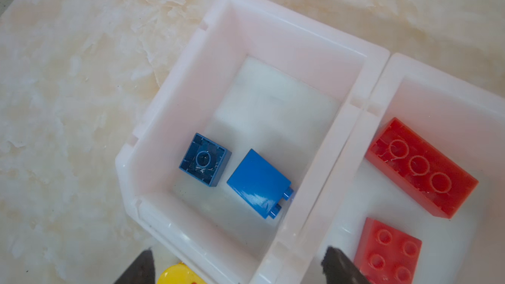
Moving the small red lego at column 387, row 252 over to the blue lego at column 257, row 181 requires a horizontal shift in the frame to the left.
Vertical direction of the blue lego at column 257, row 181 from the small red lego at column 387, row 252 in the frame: up
